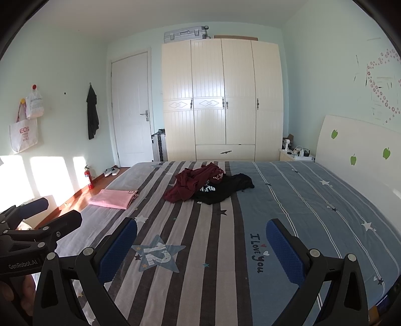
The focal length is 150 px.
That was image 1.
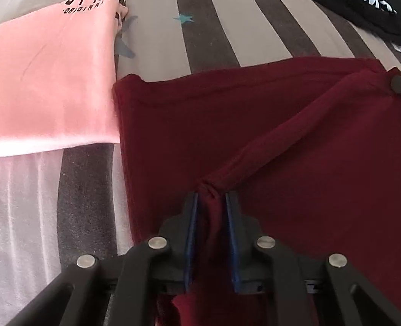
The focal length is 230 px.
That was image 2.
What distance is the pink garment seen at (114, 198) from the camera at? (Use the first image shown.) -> 0.85 meters
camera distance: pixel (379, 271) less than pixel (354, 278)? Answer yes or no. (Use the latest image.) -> no
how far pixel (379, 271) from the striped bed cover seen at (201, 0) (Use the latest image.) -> 0.31 meters
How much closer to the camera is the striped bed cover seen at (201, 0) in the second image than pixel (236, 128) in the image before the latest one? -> 1.69 meters
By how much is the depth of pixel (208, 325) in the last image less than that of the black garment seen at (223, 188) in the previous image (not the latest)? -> 0.82 meters
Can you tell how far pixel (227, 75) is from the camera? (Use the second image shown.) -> 0.16 meters
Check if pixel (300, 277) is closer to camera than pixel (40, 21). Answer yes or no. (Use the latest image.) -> yes
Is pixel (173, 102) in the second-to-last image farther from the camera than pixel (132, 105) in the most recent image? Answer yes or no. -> yes
